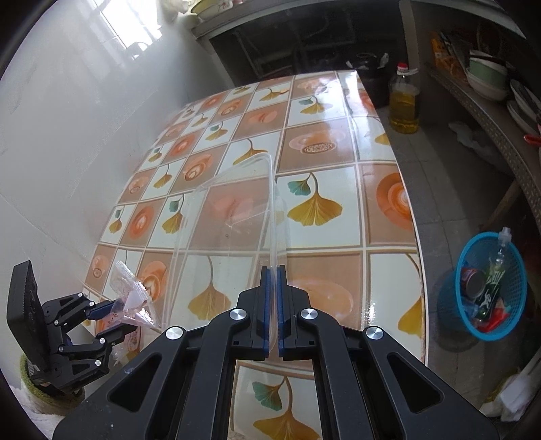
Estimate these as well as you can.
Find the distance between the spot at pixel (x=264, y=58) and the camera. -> 1144mm
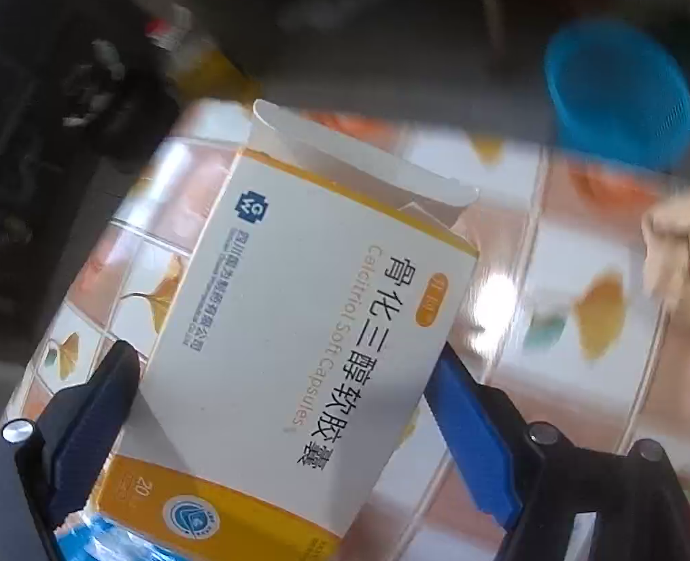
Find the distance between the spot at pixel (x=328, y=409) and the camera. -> 92mm
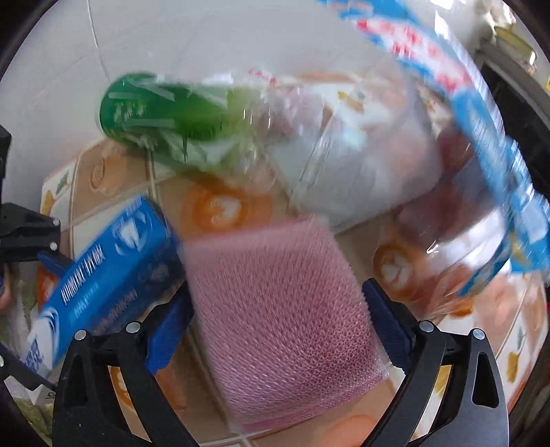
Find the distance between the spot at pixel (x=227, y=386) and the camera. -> 62mm
